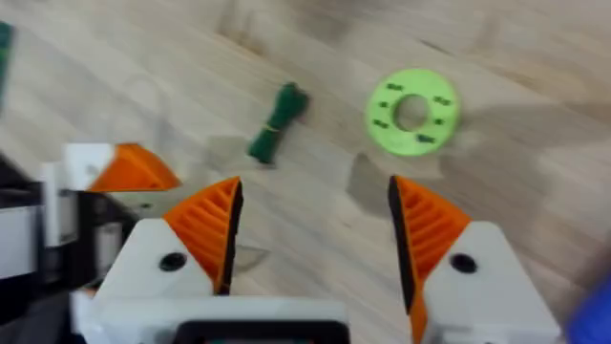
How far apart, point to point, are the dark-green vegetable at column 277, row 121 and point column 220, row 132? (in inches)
3.8
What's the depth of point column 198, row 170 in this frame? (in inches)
18.5
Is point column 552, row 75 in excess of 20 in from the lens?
No
